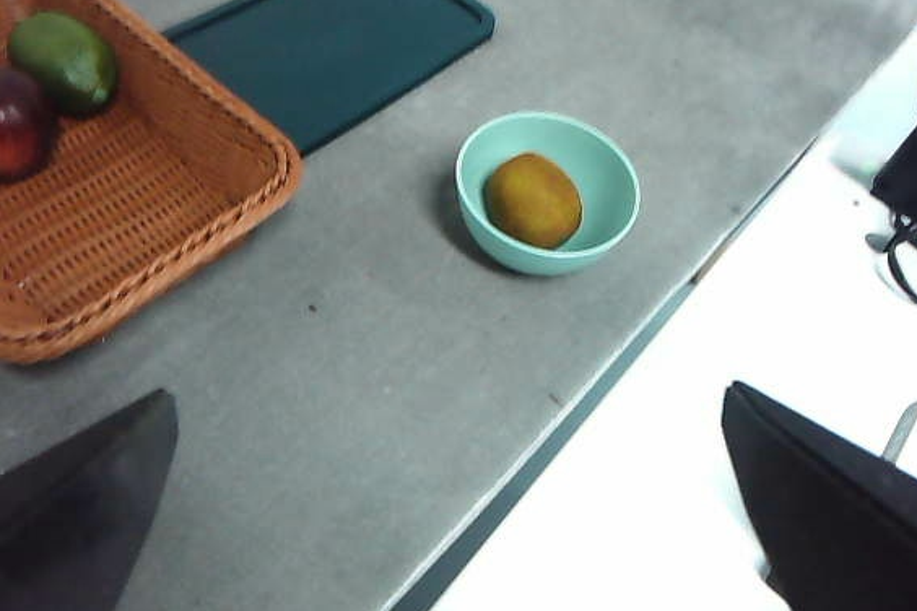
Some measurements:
1. Do you know how far the fingertips are from the bowl located at (591, 158), in centimeters? Tell me briefly.
Distance is 40.8 cm.
2. How far are the tips of the gripper jaws from the basket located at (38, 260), in centimeters? Tell me briefly.
The fingertips are 40.2 cm from the basket.
